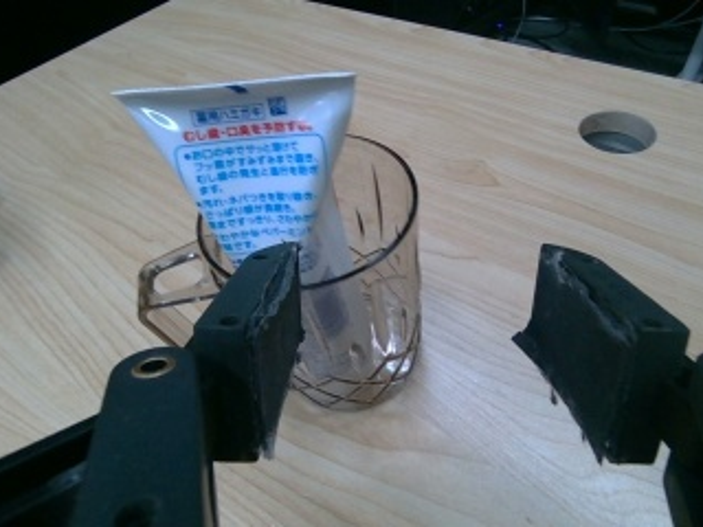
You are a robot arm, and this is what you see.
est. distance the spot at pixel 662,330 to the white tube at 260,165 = 9.8cm.
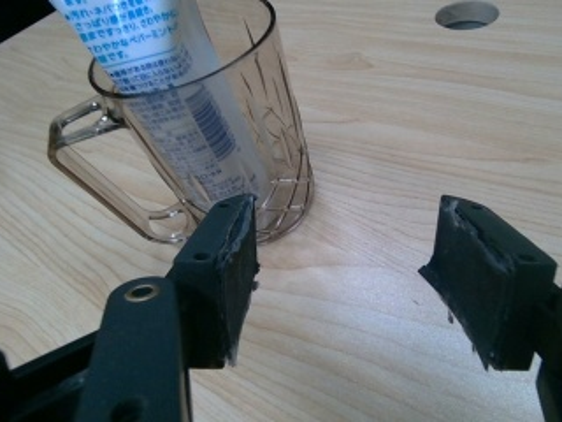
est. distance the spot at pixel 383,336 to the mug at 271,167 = 8.8cm.
